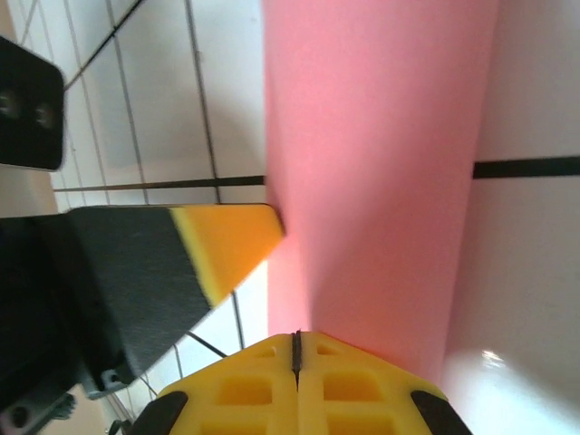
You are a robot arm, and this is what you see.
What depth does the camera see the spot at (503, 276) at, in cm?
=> About 8.2 cm.
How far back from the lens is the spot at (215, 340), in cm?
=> About 21.2 cm.
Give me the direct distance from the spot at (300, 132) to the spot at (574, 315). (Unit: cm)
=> About 8.7 cm.
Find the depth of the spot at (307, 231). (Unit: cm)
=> About 12.5 cm.
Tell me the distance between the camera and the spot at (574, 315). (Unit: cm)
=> About 7.4 cm.
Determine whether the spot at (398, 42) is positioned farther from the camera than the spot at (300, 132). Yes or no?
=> No.
